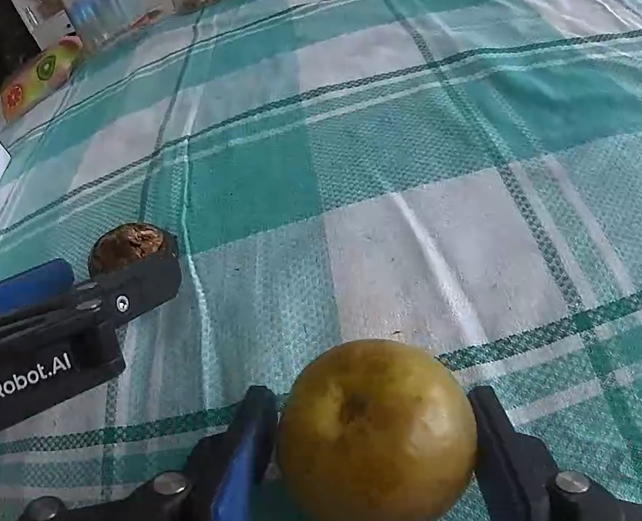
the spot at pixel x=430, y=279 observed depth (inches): 6
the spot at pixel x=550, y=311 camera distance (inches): 5
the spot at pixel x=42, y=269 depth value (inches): 7
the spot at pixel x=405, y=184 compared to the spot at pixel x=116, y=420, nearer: spot at pixel x=116, y=420
